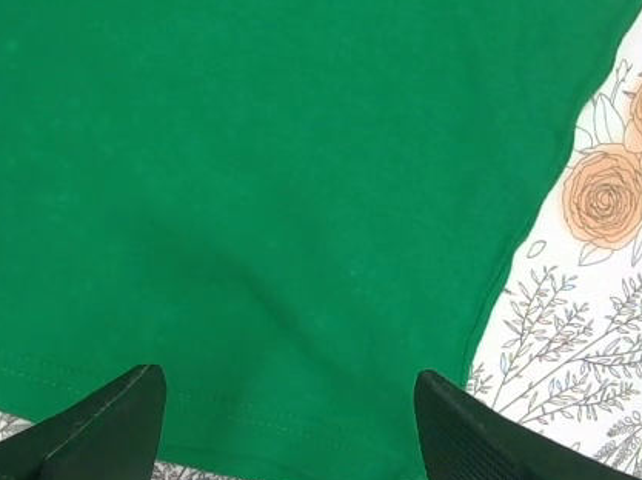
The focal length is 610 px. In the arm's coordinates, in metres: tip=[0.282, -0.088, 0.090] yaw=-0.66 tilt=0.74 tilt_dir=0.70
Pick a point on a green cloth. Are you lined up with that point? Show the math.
Green cloth: pixel (251, 163)
Where the gripper would land if it went straight down: (248, 327)
Offset right in the image ≈ 0.001 m
Offset up in the image ≈ 0.058 m
Image right, in the arm's axes = (cos(yaw), sin(yaw)) = (cos(-0.66), sin(-0.66)) = (0.790, -0.613)
Image up, in the arm's axes = (-sin(yaw), cos(yaw)) = (0.613, 0.790)
Move = offset right · image right + offset up · image up = 0.001 · (0.790, -0.613) + 0.058 · (0.613, 0.790) = (0.036, 0.045) m
New position = tip + move = (0.282, -0.088) + (0.036, 0.045) = (0.318, -0.043) m
Length of the move = √(0.036² + 0.045²) = 0.058 m
Lined up (within 0.02 m)? 0.058 ≥ 0.02, so no
